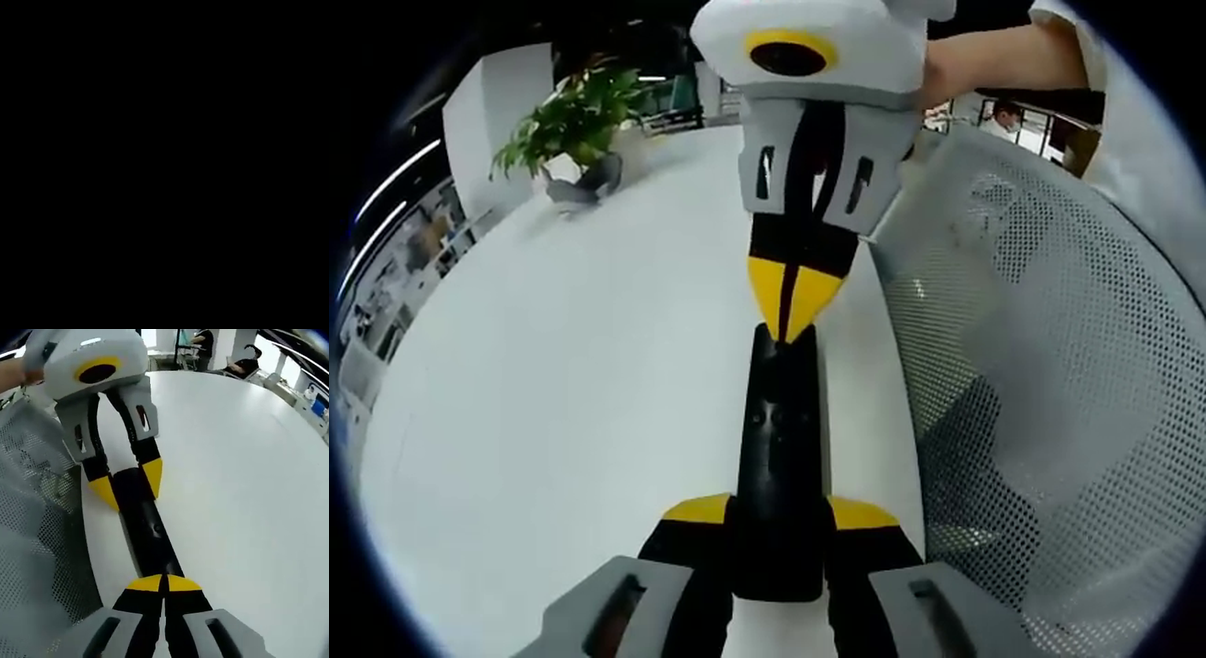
How far is point 102,456 from me, looking through this camera, in inches?

4.9 inches

am i right that point 199,416 is further from camera than the remote at 147,528

yes

Is the camera closer to point 167,446 than to point 38,526?

no

Report the depth value at the table at 249,480. [inches]

7.6 inches

